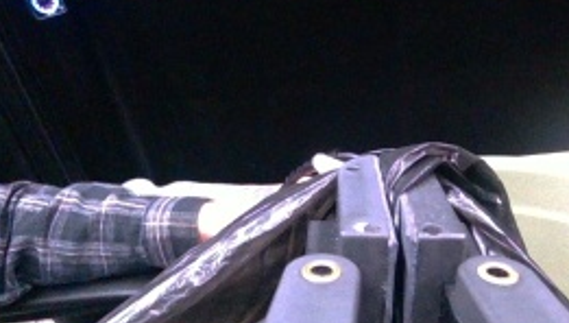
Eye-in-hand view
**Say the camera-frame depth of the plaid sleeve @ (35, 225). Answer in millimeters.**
499

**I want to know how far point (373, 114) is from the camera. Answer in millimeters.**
1323

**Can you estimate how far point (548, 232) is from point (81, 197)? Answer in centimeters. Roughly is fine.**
44

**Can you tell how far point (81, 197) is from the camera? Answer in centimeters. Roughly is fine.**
51

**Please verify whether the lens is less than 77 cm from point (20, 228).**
Yes

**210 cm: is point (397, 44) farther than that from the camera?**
No

